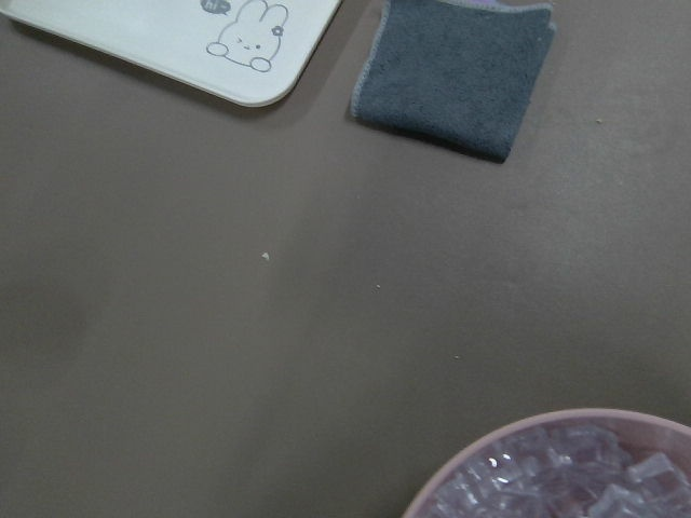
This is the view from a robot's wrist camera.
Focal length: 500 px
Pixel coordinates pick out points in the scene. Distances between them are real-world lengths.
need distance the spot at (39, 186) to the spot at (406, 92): 29.7 centimetres
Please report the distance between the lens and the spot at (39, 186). 39.6 centimetres
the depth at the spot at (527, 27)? 37.2 centimetres
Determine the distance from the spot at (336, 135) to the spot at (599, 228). 19.8 centimetres
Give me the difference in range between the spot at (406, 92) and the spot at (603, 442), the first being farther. 13.4 centimetres
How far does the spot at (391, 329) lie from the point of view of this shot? 33.5 centimetres
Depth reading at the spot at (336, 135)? 37.8 centimetres
